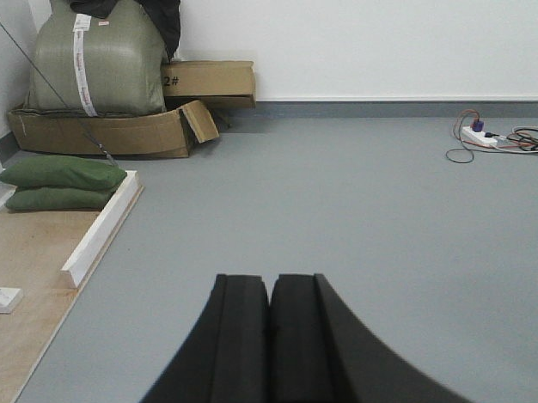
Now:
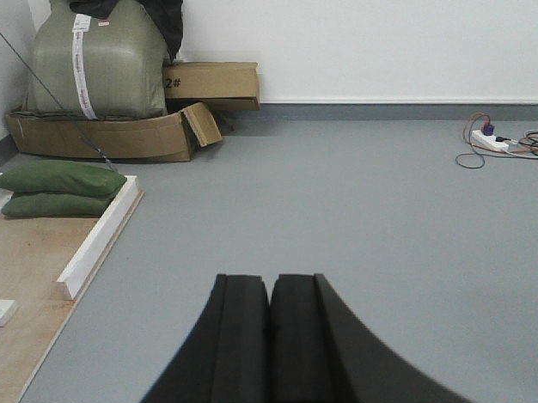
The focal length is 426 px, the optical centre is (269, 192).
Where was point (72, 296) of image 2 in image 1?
[76, 285]
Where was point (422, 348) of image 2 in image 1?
[410, 330]
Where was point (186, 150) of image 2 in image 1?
[185, 147]
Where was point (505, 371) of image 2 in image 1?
[489, 351]
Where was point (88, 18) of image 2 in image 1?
[89, 18]
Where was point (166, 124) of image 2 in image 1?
[165, 121]
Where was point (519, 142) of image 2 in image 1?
[507, 137]
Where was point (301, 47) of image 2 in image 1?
[296, 46]
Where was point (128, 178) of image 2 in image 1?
[128, 173]
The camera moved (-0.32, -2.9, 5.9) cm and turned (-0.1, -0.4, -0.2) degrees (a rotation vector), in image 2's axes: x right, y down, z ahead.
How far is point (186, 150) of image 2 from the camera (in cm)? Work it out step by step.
Match in image 1: (185, 147)
Lens distortion: small
With the camera's turn undone = (185, 147) rotated by (0.1, 0.4, 0.2) degrees = (188, 146)
Parallax in y = 146 - 150 = -4 px, too small to triangulate
Depth by eye ≈ 213.2 cm
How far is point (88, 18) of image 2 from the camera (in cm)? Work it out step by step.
Match in image 1: (89, 18)
Lens distortion: small
With the camera's turn undone = (89, 18) rotated by (0.1, 0.4, 0.2) degrees = (93, 17)
Parallax in x = 93 - 88 = 5 px, too small to triangulate
Depth by eye ≈ 199.8 cm
